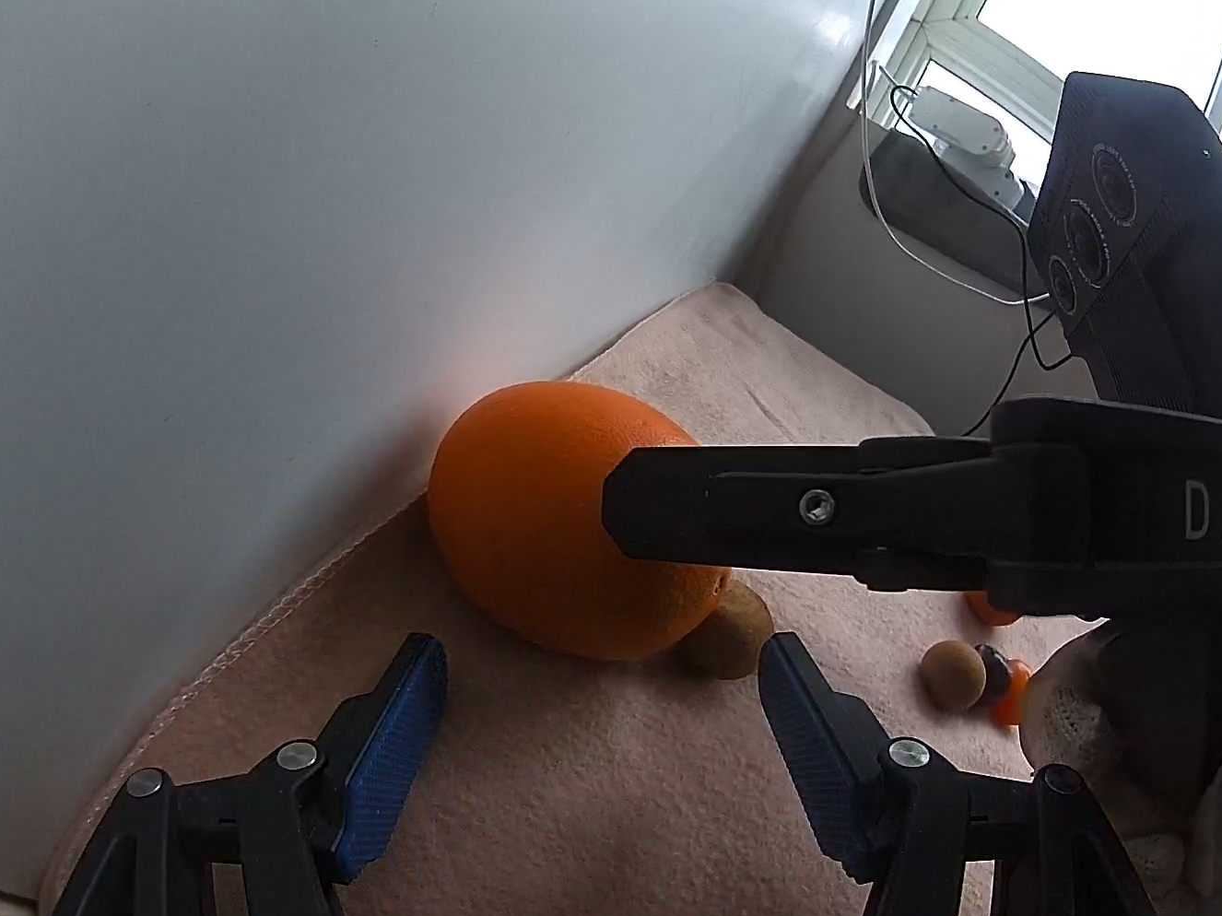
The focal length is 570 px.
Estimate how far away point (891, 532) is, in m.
0.062
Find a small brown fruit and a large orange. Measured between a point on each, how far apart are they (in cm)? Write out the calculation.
Small brown fruit: pixel (728, 628), depth ≈ 13.7 cm
Large orange: pixel (539, 546), depth ≈ 10.7 cm
Gap in the image plane ≈ 4.9 cm
Depth gap = 13.7 − 10.7 = 3.0 cm
Distance = √(gap in the image plane² + depth gap²) = √(4.9² + 3.0²) = 5.7 cm
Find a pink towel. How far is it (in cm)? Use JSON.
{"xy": [614, 851], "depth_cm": 10.2}
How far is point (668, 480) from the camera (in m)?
0.088
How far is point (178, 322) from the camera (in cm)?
5.4
